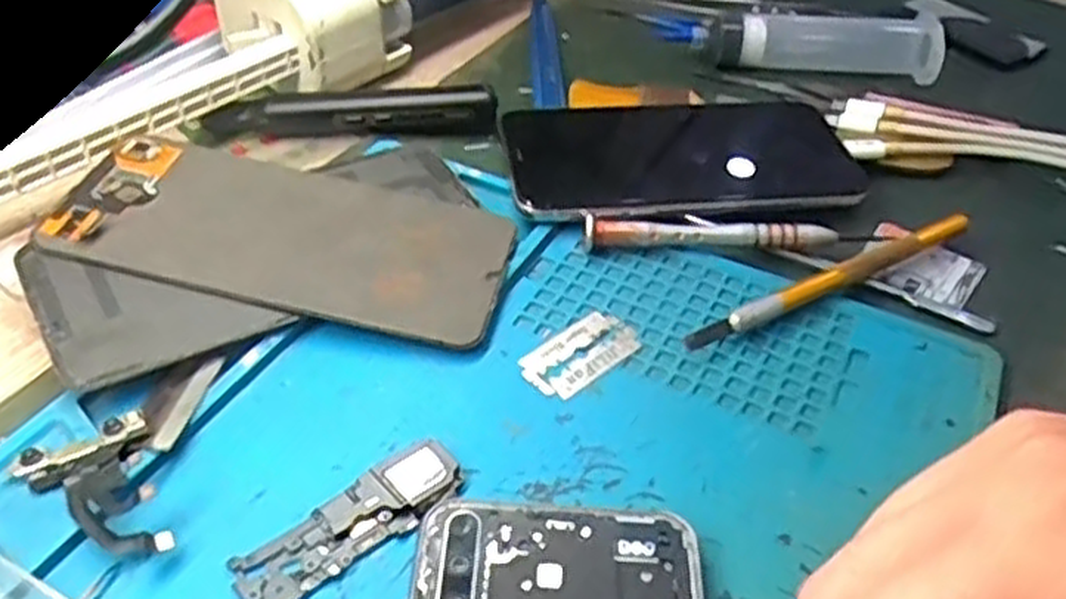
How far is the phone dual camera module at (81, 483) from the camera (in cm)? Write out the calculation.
Opposite edges: (9, 466), (150, 434)
Real span across the view ~ 3.8 cm
Span in pixels = sqrt((150 - 9)**2 + (466 - 434)**2) = 145 px
Focal length ~ 910 px
Depth = focal length * real span / span in pixels = 910 * 3.8 / 145 = 23.8 cm
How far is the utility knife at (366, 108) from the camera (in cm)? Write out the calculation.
Opposite edges: (204, 116), (497, 108)
Real span across the view ~ 12.4 cm
Span in pixels = sqrt((497 - 204)**2 + (116 - 108)**2) = 293 px
Depth = focal length * real span / span in pixels = 910 * 12.4 / 293 = 38.5 cm
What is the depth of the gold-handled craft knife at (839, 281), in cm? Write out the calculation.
Opposite edges: (686, 347), (968, 217)
Real span across the view ~ 10.9 cm
Span in pixels = sqrt((968 - 686)**2 + (347 - 217)**2) = 311 px
Depth = focal length * real span / span in pixels = 910 * 10.9 / 311 = 31.9 cm
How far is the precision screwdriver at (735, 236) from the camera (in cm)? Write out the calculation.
Opposite edges: (583, 236), (886, 237)
Real span across the view ~ 11.2 cm
Span in pixels = sqrt((886 - 583)**2 + (237 - 236)**2) = 303 px
Depth = focal length * real span / span in pixels = 910 * 11.2 / 303 = 33.6 cm
